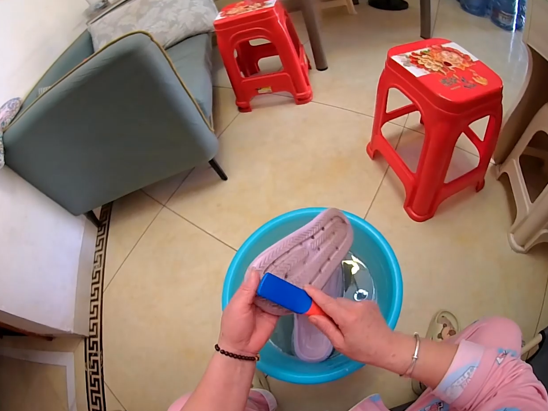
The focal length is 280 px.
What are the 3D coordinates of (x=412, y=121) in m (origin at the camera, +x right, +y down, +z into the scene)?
(0.622, -0.373, 1.068)

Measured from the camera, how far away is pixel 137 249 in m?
1.095

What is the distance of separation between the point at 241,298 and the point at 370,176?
80.3 centimetres

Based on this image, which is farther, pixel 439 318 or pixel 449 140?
pixel 439 318

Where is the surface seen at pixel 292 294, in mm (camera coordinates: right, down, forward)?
(25, 117, 348)

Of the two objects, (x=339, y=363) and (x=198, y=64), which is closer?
(x=339, y=363)

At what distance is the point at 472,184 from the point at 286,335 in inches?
32.84

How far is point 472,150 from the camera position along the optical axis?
858 millimetres

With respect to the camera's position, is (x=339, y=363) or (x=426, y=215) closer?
(x=339, y=363)

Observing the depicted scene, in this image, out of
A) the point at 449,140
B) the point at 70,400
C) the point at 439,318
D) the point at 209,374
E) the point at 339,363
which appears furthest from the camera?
the point at 70,400

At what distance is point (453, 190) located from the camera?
29.45 inches

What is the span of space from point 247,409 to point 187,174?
1.014 m

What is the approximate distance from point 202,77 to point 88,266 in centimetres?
103.6

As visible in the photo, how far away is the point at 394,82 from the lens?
66.4cm

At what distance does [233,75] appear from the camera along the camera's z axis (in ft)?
3.922

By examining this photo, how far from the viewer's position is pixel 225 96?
147.4cm

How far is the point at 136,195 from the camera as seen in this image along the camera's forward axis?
127.4 centimetres

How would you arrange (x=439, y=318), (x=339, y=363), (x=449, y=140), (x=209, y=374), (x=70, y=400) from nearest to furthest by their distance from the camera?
(x=209, y=374)
(x=339, y=363)
(x=449, y=140)
(x=439, y=318)
(x=70, y=400)

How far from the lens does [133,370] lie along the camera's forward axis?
0.811 meters

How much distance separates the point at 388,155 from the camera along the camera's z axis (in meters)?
0.865

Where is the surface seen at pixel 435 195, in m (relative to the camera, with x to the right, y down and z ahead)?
(0.519, -0.035, 0.764)

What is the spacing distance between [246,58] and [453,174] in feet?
4.010

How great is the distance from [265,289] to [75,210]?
3.818 ft
